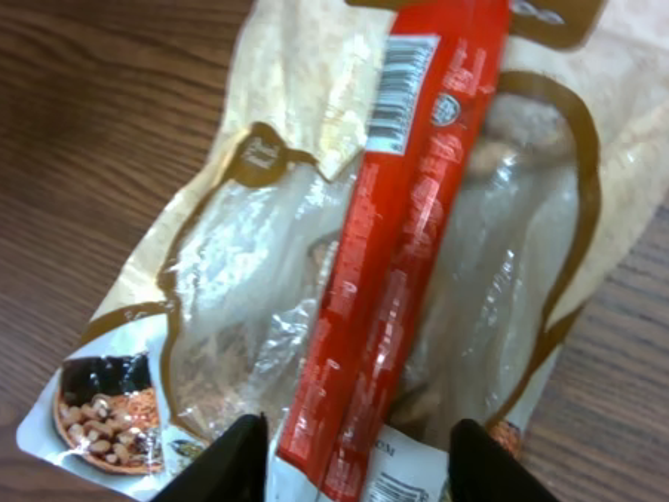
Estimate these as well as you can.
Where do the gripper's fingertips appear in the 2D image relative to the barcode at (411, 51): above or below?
below

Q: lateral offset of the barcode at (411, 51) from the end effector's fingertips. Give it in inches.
0.5 inches to the right

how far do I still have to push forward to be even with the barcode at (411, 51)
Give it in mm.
64 millimeters

